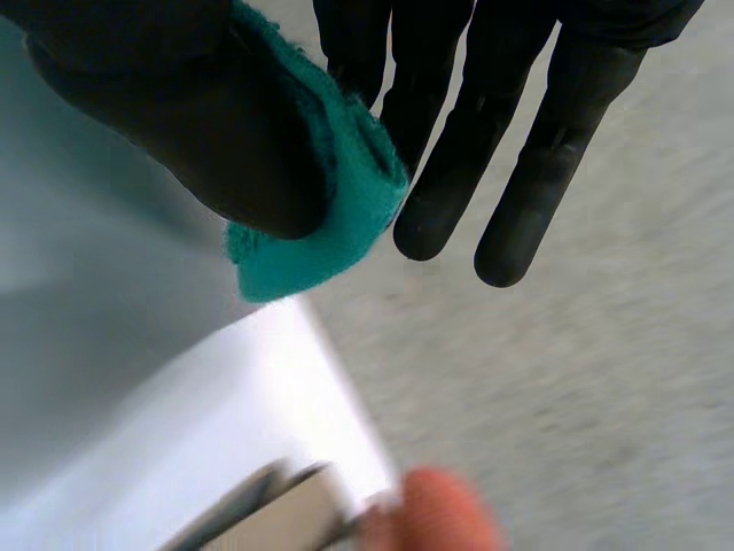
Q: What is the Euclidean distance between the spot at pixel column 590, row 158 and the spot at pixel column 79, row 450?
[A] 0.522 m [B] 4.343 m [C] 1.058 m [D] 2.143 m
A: A
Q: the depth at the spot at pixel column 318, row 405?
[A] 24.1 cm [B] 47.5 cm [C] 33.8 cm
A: B
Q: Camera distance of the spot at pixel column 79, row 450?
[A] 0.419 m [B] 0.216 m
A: B
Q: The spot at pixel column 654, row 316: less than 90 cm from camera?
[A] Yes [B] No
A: A
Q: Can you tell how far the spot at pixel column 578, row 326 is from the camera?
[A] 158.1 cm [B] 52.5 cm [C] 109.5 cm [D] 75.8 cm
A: B
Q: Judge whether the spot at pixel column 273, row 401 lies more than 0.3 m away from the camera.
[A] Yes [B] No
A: A
